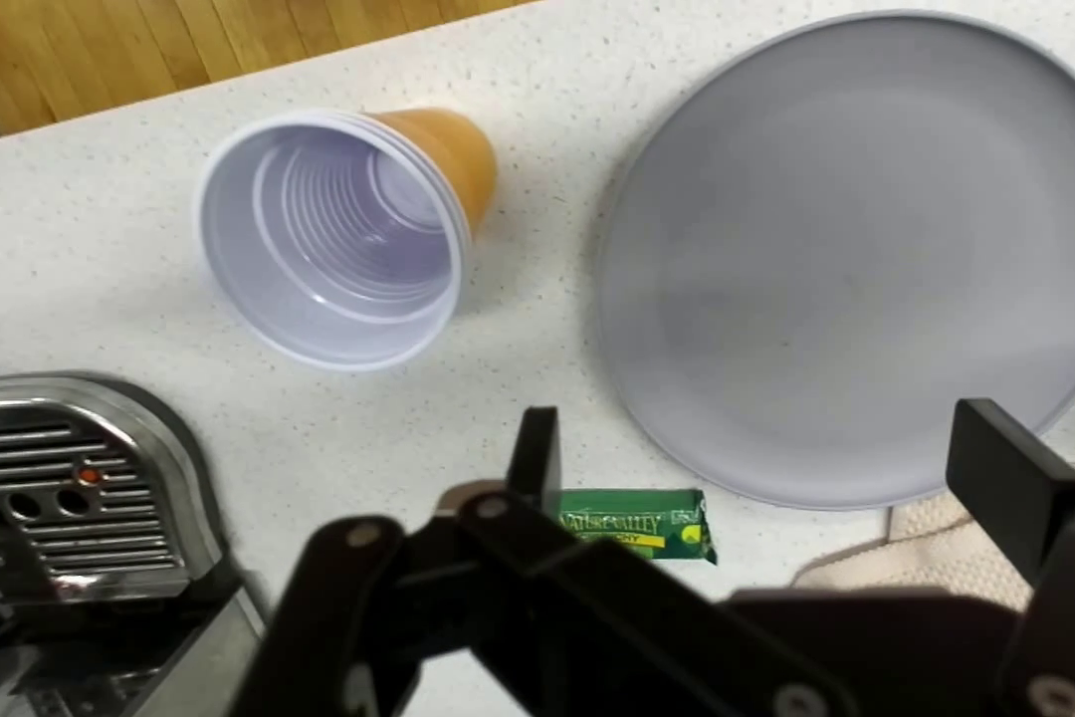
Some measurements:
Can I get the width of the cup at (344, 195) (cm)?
9.3
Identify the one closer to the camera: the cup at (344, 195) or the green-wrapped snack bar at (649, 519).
cup
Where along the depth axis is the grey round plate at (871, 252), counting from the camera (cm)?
36.7
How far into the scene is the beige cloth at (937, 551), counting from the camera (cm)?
43.5
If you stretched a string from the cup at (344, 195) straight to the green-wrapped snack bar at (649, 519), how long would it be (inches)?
9.7
